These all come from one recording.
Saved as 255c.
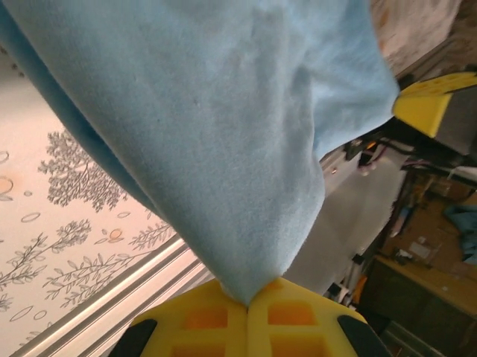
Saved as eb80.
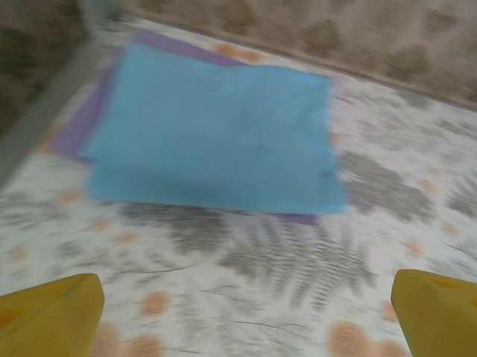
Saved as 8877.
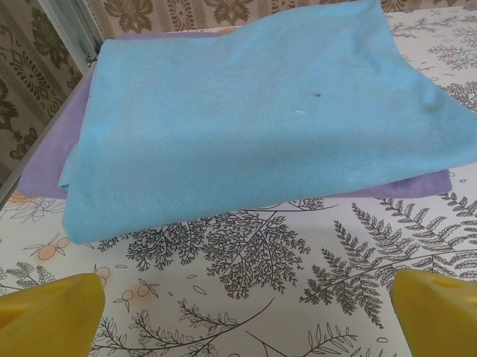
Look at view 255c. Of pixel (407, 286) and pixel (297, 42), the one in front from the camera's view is pixel (297, 42).
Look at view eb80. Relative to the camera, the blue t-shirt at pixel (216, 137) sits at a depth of 0.30 m.
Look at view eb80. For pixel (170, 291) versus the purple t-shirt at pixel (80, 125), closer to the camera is pixel (170, 291).
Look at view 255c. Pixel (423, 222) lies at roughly 1.65 m from the camera.
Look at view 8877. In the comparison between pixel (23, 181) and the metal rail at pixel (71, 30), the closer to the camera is pixel (23, 181).
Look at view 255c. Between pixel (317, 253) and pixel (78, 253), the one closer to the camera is pixel (78, 253).
